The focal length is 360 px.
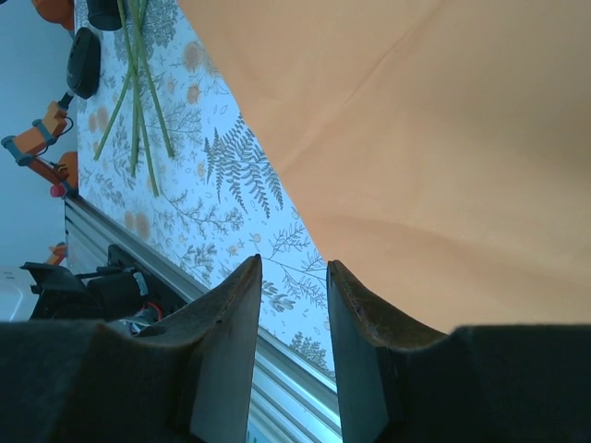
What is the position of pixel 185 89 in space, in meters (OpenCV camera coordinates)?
(-0.124, -0.144, 0.398)

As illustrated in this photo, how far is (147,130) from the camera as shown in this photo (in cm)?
46.2

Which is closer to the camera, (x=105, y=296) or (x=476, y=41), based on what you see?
(x=476, y=41)

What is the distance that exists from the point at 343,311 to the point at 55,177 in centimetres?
75.5

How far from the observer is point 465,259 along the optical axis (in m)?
0.229

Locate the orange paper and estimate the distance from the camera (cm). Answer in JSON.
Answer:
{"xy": [443, 138], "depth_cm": 22.7}

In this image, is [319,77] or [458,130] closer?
[458,130]

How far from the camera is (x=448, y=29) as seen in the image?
21.7 cm

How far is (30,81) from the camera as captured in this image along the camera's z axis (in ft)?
1.974

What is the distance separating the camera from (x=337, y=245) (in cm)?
29.1

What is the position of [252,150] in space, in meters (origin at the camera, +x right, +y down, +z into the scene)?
(-0.042, -0.065, 0.342)

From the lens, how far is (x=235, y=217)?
372 millimetres

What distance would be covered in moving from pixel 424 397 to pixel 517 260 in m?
0.200

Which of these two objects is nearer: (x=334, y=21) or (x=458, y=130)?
(x=458, y=130)

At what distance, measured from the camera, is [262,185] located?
34.0 centimetres

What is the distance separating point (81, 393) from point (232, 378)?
0.180ft

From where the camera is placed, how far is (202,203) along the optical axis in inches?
15.95
